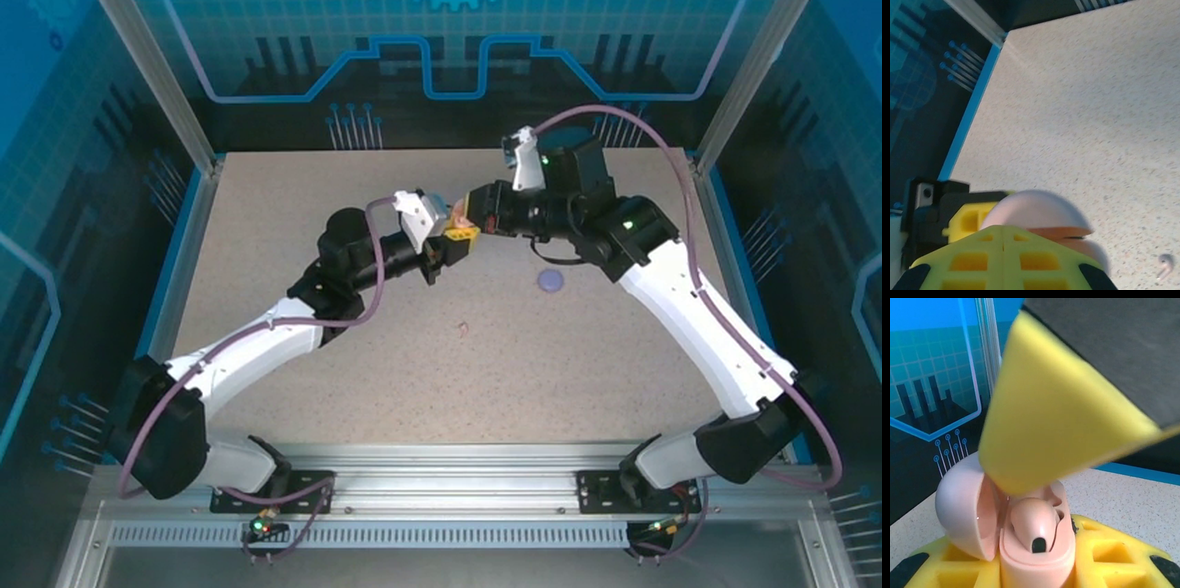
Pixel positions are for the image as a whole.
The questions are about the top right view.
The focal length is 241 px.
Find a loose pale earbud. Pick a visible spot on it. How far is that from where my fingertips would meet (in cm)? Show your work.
Where the fingertips would meet: pixel (1003, 237), depth ≈ 9.3 cm
Loose pale earbud: pixel (1166, 267), depth ≈ 33.0 cm
Ahead = object depth - fingertip depth = 33.0 - 9.3 = 23.7 cm
Right of the fingertips ≈ 23.0 cm
Down from the fingertips ≈ 13.0 cm
Straight-line distance = √(ahead² + right² + down²) = √(23.7² + 23.0² + 13.0²) = 35.5 cm
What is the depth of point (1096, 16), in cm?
56.1
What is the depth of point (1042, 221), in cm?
8.6
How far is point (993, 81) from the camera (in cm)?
75.0
